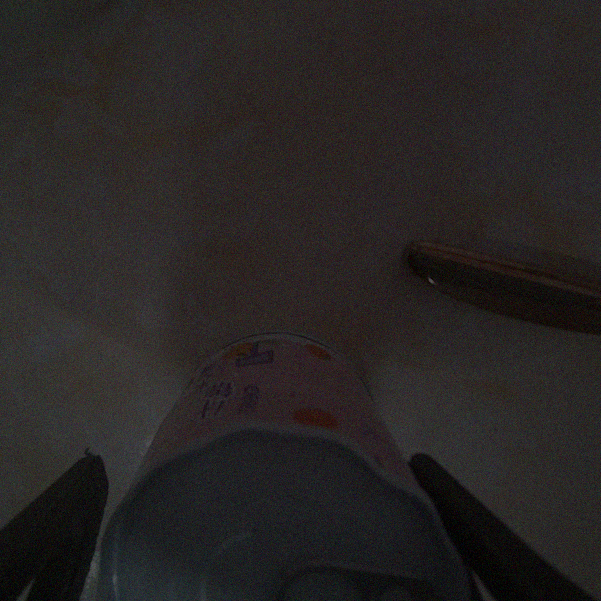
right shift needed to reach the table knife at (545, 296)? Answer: yes
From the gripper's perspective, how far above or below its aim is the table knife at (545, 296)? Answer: up by 35 mm
